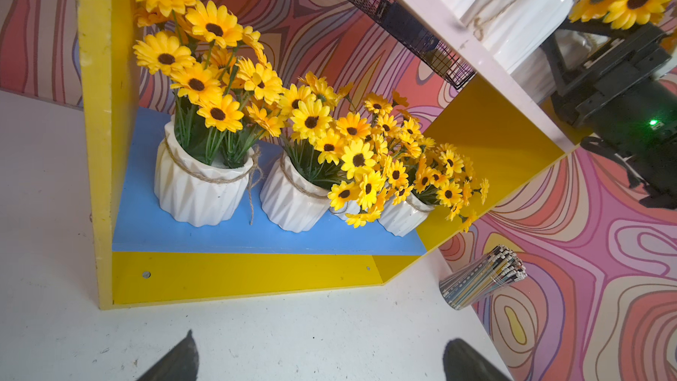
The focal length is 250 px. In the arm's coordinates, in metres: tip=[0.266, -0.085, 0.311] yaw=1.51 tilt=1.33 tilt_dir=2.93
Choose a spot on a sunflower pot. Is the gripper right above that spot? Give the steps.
Sunflower pot: at (199, 201)
Where the gripper would land: below the picture
Error right in the picture ~ -0.070 m
Error up in the picture ~ 0.149 m
Picture right, in the arm's axes = (cos(yaw), sin(yaw)) = (cos(1.51), sin(1.51)) = (0.061, 0.998)
Picture up, in the arm's axes = (-sin(yaw), cos(yaw)) = (-0.998, 0.061)
Move = error right * picture right + error up * picture up = -0.070 * (0.061, 0.998) + 0.149 * (-0.998, 0.061) = (-0.153, -0.061) m
Target = tip + move = (0.266, -0.085) + (-0.153, -0.061) = (0.113, -0.146) m
Length of the move = sqrt((-0.153)**2 + (-0.061)**2) = 0.165 m
Lined up (within 0.02 m)? 0.165 >= 0.02, so no
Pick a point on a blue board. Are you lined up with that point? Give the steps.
Blue board: at (149, 231)
Where the gripper would land: below the picture
Error right in the picture ~ -0.102 m
Error up in the picture ~ 0.131 m
Picture right, in the arm's axes = (cos(yaw), sin(yaw)) = (cos(1.51), sin(1.51)) = (0.061, 0.998)
Picture up, in the arm's axes = (-sin(yaw), cos(yaw)) = (-0.998, 0.061)
Move = error right * picture right + error up * picture up = -0.102 * (0.061, 0.998) + 0.131 * (-0.998, 0.061) = (-0.137, -0.094) m
Target = tip + move = (0.266, -0.085) + (-0.137, -0.094) = (0.129, -0.179) m
Length of the move = sqrt((-0.137)**2 + (-0.094)**2) = 0.166 m
Lined up (within 0.02 m)? 0.166 >= 0.02, so no
